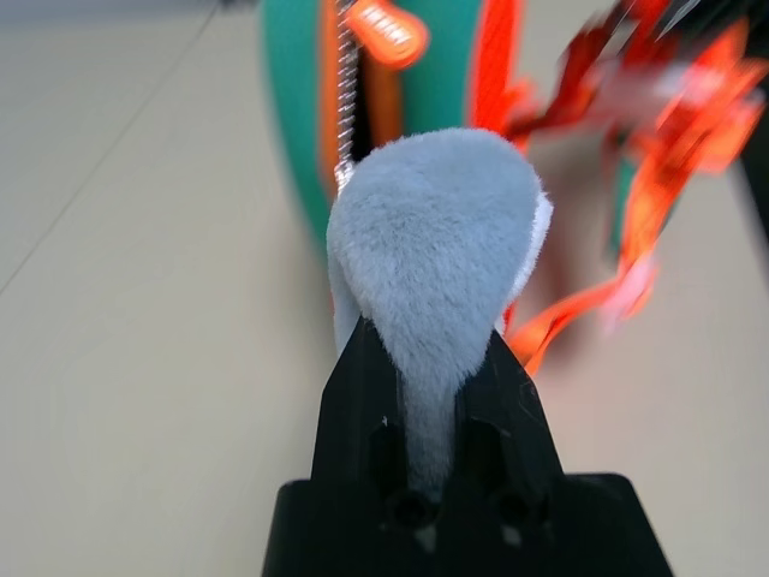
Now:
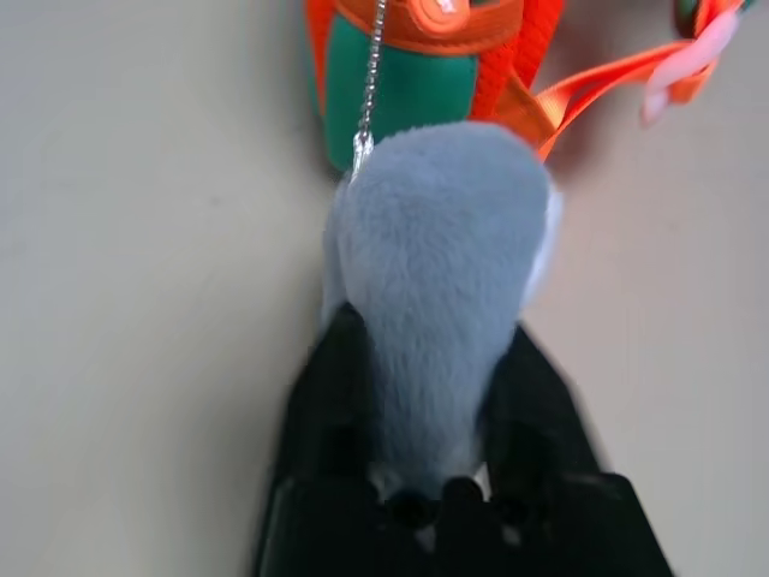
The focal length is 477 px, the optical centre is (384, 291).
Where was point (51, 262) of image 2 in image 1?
[170, 494]
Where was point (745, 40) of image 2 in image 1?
[685, 191]
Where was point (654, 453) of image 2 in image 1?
out of view
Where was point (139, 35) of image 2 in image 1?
[211, 289]
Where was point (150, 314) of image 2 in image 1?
[249, 527]
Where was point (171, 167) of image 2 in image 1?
[248, 396]
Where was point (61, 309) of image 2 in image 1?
[183, 533]
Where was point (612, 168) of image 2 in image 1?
[595, 330]
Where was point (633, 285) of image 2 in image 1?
[633, 435]
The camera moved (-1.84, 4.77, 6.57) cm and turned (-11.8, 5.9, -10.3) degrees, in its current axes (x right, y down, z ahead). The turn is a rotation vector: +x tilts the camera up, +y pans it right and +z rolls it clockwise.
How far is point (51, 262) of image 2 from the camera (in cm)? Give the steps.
In image 1: (170, 494)
Lens distortion: small
With the camera's turn undone = (170, 494) rotated by (11.8, -5.9, 10.3) degrees = (97, 349)
Parallax in y = 349 - 262 = 87 px
Pixels from centre = 349 - 291 = 58 px
Depth = (focal length × move down - pixels from centre × move ahead) / parallax = (477 × 4.77 - 58 × 6.57) / 87 = (2275.29 - 381.06) / 87 = 1894.23 / 87 = 21.8 cm
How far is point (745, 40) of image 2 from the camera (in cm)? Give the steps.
In image 1: (685, 191)
Lens distortion: small
With the camera's turn undone = (685, 191) rotated by (11.8, -5.9, 10.3) degrees = (655, 145)
Parallax in y = 145 - 40 = 105 px
Pixels from centre = 145 - 291 = -146 px
Depth = (focal length × move down - pixels from centre × move ahead) / parallax = (477 × 4.77 - (-146) × 6.57) / 105 = (2275.29 - (-959.22)) / 105 = 3234.51 / 105 = 30.8 cm
